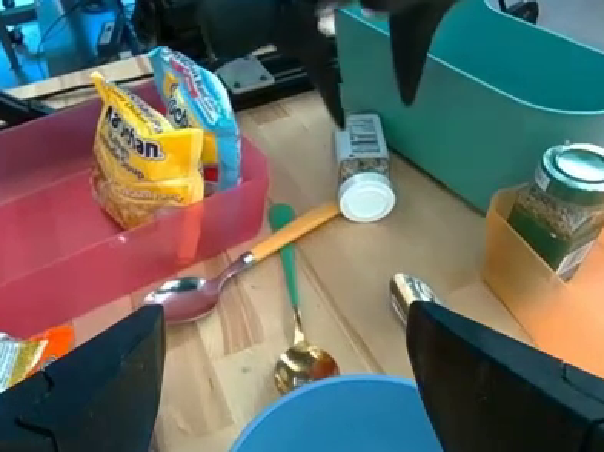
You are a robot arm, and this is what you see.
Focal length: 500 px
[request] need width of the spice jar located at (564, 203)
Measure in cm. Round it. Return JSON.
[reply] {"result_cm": 5}
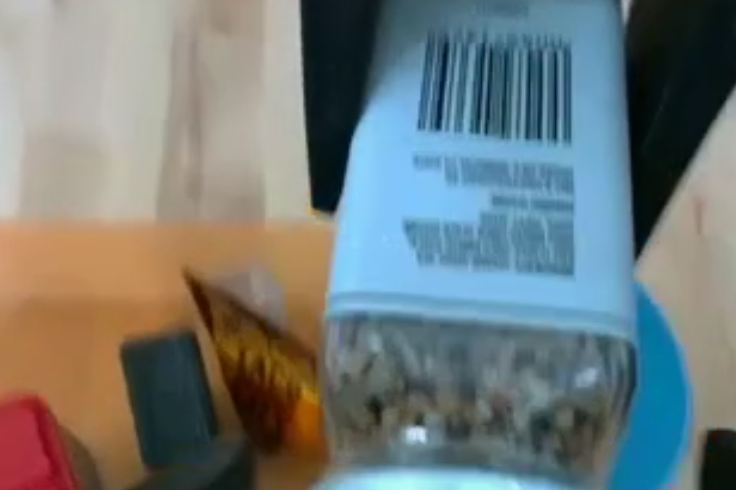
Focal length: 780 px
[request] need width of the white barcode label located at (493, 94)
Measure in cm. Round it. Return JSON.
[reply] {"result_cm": 2}
